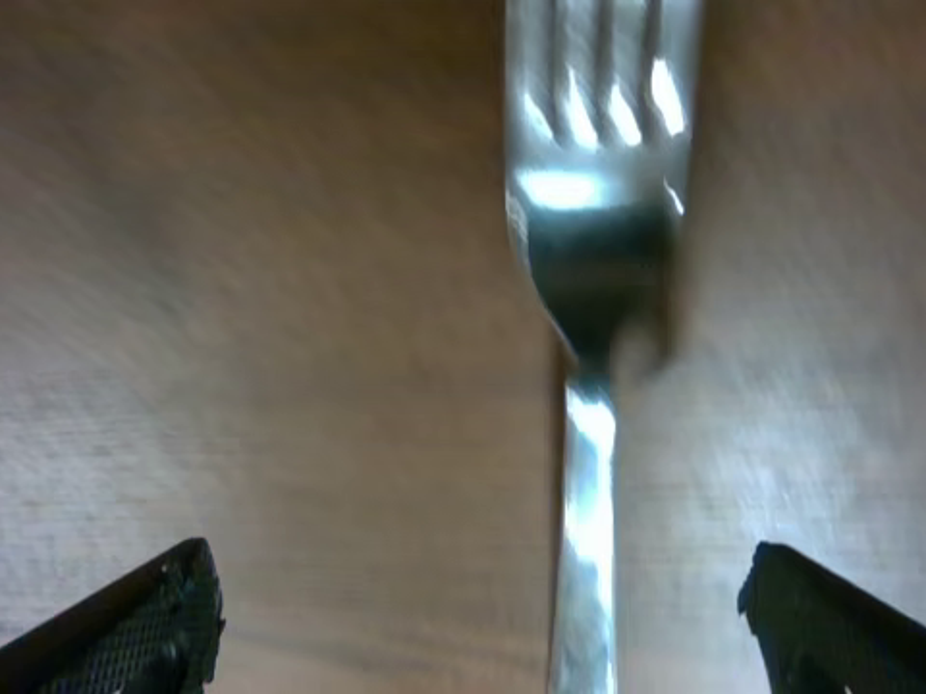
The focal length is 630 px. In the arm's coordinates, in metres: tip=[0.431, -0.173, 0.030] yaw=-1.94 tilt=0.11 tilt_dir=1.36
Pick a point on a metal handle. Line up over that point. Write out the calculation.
Metal handle: at (583, 648)
Spot straight below the gripper: (500, 436)
Offset right in the image ≈ 0.021 m
Offset up in the image ≈ -0.060 m
Image right, in the arm's axes = (cos(yaw), sin(yaw)) = (cos(-1.94), sin(-1.94)) = (-0.361, -0.933)
Image up, in the arm's axes = (-sin(yaw), cos(yaw)) = (0.933, -0.361)
Move = offset right · image right + offset up · image up = 0.021 · (-0.361, -0.933) + (-0.060) · (0.933, -0.361) = (-0.064, 0.002) m
Target = tip + move = (0.431, -0.173) + (-0.064, 0.002) = (0.367, -0.171) m
Length of the move = √((-0.064)² + 0.002²) = 0.064 m
Lined up before moving (within 0.02 m)? 0.064 ≥ 0.02, so no
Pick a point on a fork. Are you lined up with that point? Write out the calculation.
Fork: at (599, 51)
Spot straight below the gripper: (500, 436)
Offset right in the image ≈ 0.014 m
Offset up in the image ≈ 0.072 m
Image right, in the arm's axes = (cos(yaw), sin(yaw)) = (cos(-1.94), sin(-1.94)) = (-0.361, -0.933)
Image up, in the arm's axes = (-sin(yaw), cos(yaw)) = (0.933, -0.361)
Move = offset right · image right + offset up · image up = 0.014 · (-0.361, -0.933) + 0.072 · (0.933, -0.361) = (0.062, -0.039) m
Target = tip + move = (0.431, -0.173) + (0.062, -0.039) = (0.493, -0.212) m
Length of the move = √(0.062² + (-0.039)²) = 0.073 m
Lined up (within 0.02 m)? 0.073 ≥ 0.02, so no
